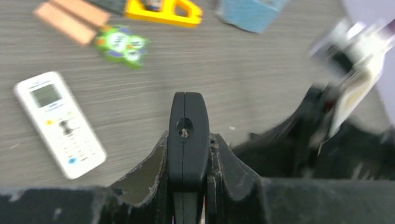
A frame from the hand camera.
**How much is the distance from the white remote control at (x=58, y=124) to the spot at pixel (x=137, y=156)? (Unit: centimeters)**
11.1 cm

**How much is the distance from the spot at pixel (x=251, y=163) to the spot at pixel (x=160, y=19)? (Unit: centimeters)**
29.6 cm

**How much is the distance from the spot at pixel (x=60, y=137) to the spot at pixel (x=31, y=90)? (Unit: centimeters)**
6.4 cm

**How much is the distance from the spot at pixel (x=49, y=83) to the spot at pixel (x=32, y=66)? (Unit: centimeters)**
4.2 cm

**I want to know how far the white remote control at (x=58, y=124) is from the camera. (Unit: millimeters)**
336 mm

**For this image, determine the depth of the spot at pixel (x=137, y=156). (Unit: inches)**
15.6 in

